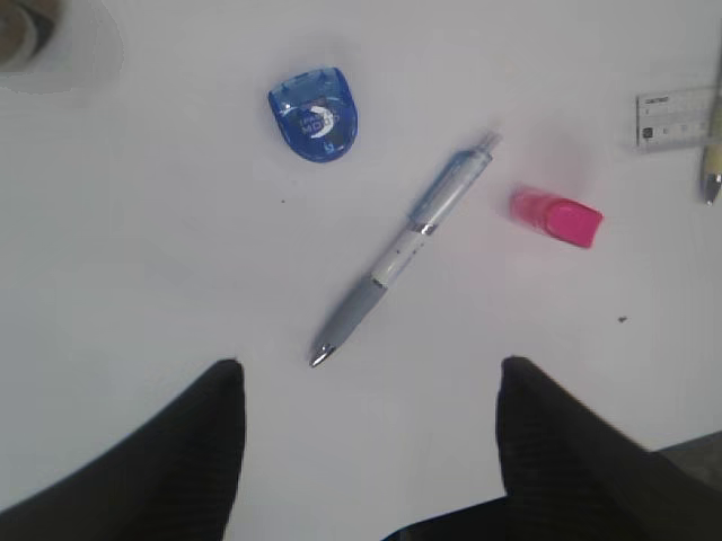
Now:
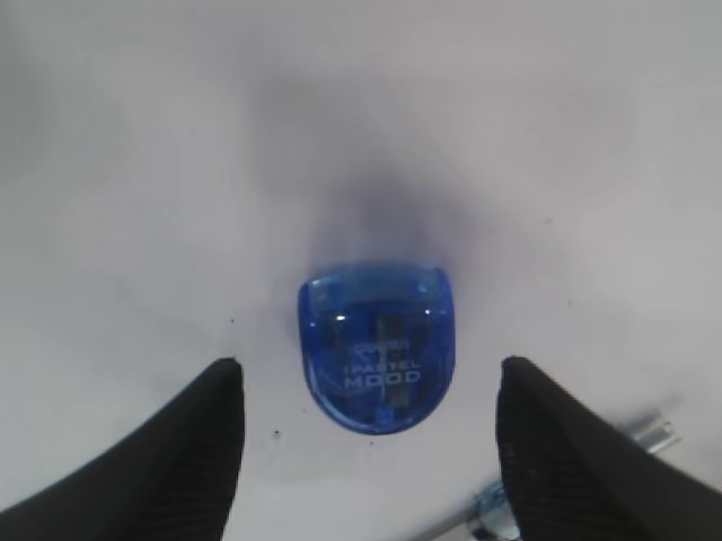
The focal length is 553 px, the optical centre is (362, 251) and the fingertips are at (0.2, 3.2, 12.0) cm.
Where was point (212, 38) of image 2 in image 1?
out of view
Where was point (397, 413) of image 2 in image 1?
[335, 144]
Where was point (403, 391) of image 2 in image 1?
[334, 131]
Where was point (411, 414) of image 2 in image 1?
[342, 143]
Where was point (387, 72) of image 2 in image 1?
out of view
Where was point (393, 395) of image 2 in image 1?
[329, 134]
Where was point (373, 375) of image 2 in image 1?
[316, 123]
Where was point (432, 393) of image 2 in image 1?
[350, 129]
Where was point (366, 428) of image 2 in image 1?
[322, 159]
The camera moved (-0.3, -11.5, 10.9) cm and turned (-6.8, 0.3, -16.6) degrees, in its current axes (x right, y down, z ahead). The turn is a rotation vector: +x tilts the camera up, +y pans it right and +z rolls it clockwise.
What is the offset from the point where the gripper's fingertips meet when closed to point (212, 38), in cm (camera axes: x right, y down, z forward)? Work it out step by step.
Match in image 1: out of view, so can't triangulate
Estimated depth ≈ 11.7 cm
Right of the camera = (x - centre x) × depth / focal length = (212 - 362) × 11.7 / 553 = -3.2 cm
Down from the camera = (y - centre y) × depth / focal length = (38 - 251) × 11.7 / 553 = -4.5 cm
From the fingertips = (right, down, depth) - fingertips = (-3.2, -4.5, 11.7) - (0.2, 3.2, 12.0) = (-3.4, -7.7, -0.3) cm
If I closed now, would that point be between the fingertips? no
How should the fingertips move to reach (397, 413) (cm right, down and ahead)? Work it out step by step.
Match in image 1: (335, 144)
Lens distortion: small
Without the rotation = (335, 144) rotated by (6.8, -0.3, 16.6) degrees = (374, 71)
Shift in y = 71 - 413 = -342 px
Pixels from centre = 71 - 251 = -180 px
Depth = (focal length × move down - pixels from centre × move ahead) / shift = (553 × (-11.5) - (-180) × 10.9) / (-342) = (-6359.5 - (-1962)) / (-342) = -4397.5 / (-342) = 12.9 cm
Right of the camera = (x - centre x) × depth / focal length = (397 - 362) × 12.9 / 553 = 0.8 cm
Down from the camera = (y - centre y) × depth / focal length = (413 - 251) × 12.9 / 553 = 3.8 cm
From the fingertips = (right, down, depth) - fingertips = (0.8, 3.8, 12.9) - (0.2, 3.2, 12.0) = (0.6, 0.6, 0.9) cm
If I closed now, would that point be between the fingertips? maybe
